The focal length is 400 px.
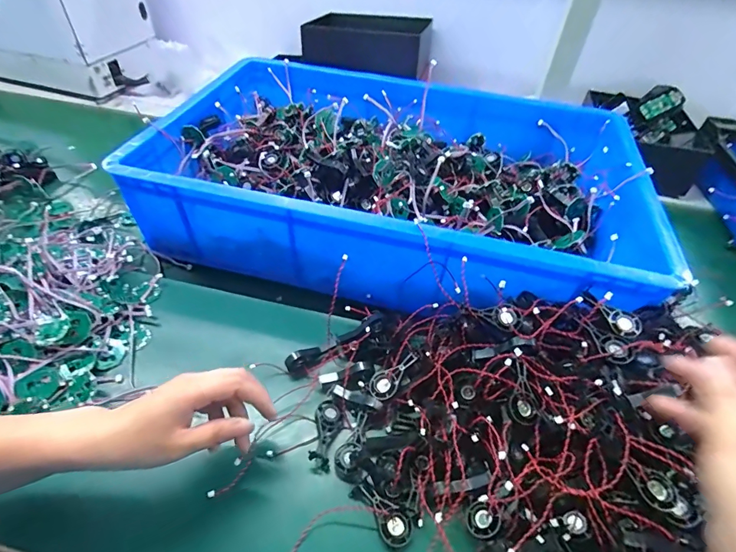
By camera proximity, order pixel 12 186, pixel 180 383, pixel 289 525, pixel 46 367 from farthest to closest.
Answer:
pixel 12 186 > pixel 46 367 > pixel 289 525 > pixel 180 383

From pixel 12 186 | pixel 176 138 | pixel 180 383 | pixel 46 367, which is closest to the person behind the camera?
pixel 180 383

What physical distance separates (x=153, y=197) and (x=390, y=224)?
0.291m

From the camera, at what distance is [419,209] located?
52.2 cm

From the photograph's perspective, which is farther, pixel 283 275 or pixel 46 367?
pixel 283 275

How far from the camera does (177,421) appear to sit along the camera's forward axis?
0.298 m

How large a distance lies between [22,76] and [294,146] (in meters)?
0.752

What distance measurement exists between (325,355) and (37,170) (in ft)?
1.978

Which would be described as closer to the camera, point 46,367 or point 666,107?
point 46,367

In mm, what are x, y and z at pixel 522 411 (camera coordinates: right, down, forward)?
(141, 124, 368)

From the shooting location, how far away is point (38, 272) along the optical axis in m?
0.467

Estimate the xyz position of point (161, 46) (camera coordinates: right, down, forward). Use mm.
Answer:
(-413, -457, 805)

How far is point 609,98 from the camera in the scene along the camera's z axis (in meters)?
0.780

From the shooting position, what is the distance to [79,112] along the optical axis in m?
0.875

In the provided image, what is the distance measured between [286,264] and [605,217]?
44.0 cm

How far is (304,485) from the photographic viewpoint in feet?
1.253

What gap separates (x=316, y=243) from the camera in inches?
19.15

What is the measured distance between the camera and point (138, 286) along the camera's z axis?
0.510m

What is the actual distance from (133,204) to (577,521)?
58.9 cm

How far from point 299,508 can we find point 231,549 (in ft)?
0.211

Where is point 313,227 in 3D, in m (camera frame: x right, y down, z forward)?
(-0.063, -0.055, 0.464)

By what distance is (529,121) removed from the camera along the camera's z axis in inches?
26.30

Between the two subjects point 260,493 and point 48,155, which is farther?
point 48,155
